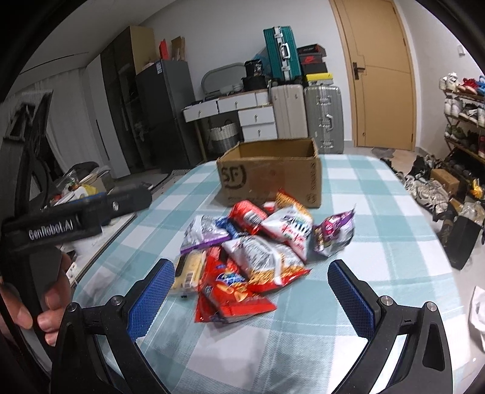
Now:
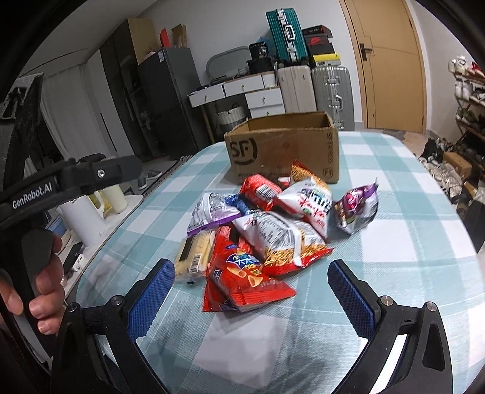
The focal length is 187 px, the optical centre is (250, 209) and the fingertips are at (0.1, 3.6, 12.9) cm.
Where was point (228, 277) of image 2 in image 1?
[218, 292]
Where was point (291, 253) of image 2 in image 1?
[272, 274]
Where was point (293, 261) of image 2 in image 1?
[274, 280]
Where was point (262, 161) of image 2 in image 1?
[251, 186]
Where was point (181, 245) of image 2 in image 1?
[175, 262]
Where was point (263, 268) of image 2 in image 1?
[247, 285]
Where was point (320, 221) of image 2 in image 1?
[300, 245]
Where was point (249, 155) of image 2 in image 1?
[239, 180]
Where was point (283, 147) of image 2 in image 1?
[270, 174]
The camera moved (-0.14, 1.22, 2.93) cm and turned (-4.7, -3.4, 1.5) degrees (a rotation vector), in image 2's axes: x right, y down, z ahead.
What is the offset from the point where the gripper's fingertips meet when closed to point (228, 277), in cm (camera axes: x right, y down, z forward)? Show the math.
In image 1: (218, 292)
Lens distortion: small
Corrected for the turn = (218, 292) rotated by (4.7, 3.4, -1.5) degrees = (232, 274)
Disparity in x = 232 − 228 = 4 px, too small to triangulate
Depth by eye ≈ 13.8 cm
Right of the camera ≈ -1.8 cm
Down from the camera ≈ 5.3 cm
Offset = (right, down, depth) − fingertips = (-1.8, 5.3, 13.8) − (0.1, 3.6, 12.9) = (-1.9, 1.7, 0.9) cm
Would the fingertips close on that exact spot? no
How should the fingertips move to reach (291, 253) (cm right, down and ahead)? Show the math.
In image 1: (272, 274)
Lens distortion: small
Corrected for the turn = (272, 274) rotated by (4.7, 3.4, -1.5) degrees = (284, 257)
Disparity in x = 284 − 291 = -7 px, too small to triangulate
Depth by eye ≈ 16.9 cm
Right of the camera ≈ 3.8 cm
Down from the camera ≈ 4.1 cm
Offset = (right, down, depth) − fingertips = (3.8, 4.1, 16.9) − (0.1, 3.6, 12.9) = (3.7, 0.5, 4.0) cm
Would the fingertips close on that exact spot? no
